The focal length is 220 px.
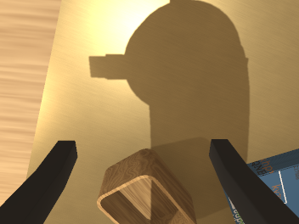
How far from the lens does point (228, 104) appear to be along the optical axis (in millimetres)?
237

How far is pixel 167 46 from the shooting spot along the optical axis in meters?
0.21

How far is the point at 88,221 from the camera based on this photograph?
0.32m

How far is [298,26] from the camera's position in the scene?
20.2cm

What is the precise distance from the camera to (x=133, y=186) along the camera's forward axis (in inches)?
11.27

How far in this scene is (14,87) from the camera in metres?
0.23

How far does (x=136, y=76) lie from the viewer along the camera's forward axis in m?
0.23

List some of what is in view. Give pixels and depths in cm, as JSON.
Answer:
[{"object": "tray", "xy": [148, 201], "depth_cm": 29.8}]

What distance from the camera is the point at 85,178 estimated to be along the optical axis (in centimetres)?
28.6
